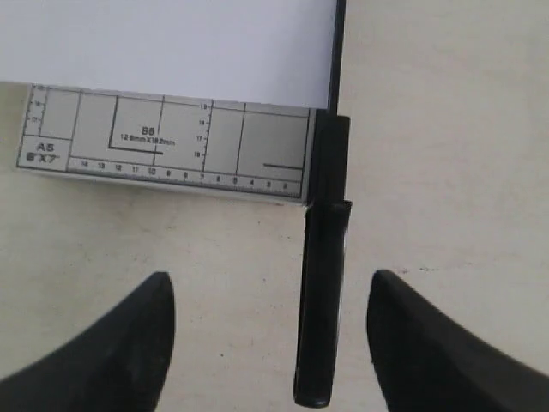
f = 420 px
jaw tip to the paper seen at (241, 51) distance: 7.3 inches
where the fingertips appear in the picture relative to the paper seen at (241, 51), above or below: below
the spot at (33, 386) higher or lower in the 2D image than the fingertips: lower
